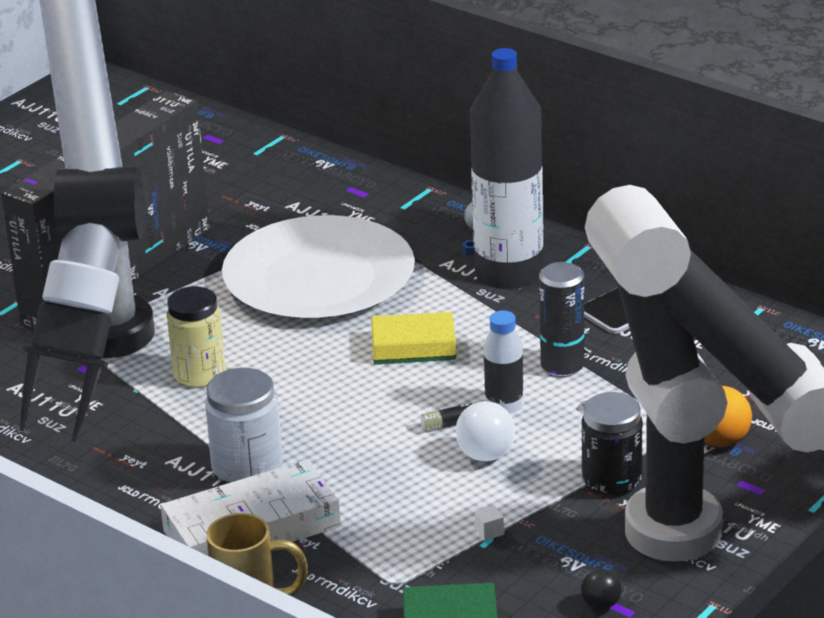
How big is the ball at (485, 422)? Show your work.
Real span: about 6.7 cm
Edges: (485, 401), (485, 460)
Apparent span = 460 - 401 = 59 px
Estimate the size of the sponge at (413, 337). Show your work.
Real span: about 9.9 cm
Edges: (373, 340), (455, 335)
Apparent span = sqrt((455 - 373)^2 + (340 - 335)^2) = 82 px
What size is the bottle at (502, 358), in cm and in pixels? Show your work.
Real span: about 11.9 cm
Edges: (502, 310), (504, 408)
Apparent span = sqrt((504 - 502)^2 + (408 - 310)^2) = 98 px
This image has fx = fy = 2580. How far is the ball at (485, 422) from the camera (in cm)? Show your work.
Distance = focal length * real span / apparent span = 2580 * 6.7 / 59 = 293.0 cm
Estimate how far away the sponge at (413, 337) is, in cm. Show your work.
Distance = focal length * real span / apparent span = 2580 * 9.9 / 82 = 311.5 cm
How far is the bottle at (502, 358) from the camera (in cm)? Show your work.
Distance = focal length * real span / apparent span = 2580 * 11.9 / 98 = 313.3 cm
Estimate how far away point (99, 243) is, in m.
2.714
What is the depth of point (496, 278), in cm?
326.2
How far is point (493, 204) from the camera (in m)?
3.204
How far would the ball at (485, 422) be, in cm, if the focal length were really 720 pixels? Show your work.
Distance = focal length * real span / apparent span = 720 * 6.7 / 59 = 81.8 cm
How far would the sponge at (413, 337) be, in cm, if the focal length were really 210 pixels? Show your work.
Distance = focal length * real span / apparent span = 210 * 9.9 / 82 = 25.4 cm
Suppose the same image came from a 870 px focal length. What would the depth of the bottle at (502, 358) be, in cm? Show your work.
Distance = focal length * real span / apparent span = 870 * 11.9 / 98 = 105.6 cm
